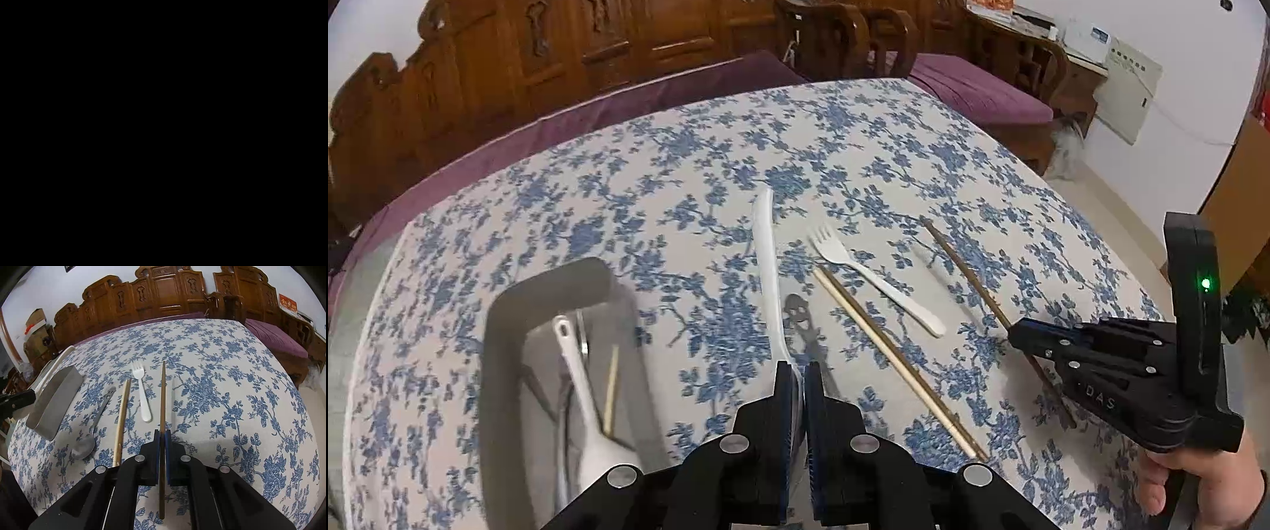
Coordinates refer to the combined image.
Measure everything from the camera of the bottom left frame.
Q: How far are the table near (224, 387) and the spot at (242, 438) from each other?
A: about 9.3 cm
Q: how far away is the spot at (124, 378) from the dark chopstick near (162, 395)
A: about 14.2 cm
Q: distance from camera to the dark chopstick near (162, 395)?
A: about 15.9 cm
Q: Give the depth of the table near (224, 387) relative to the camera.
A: about 19.5 cm
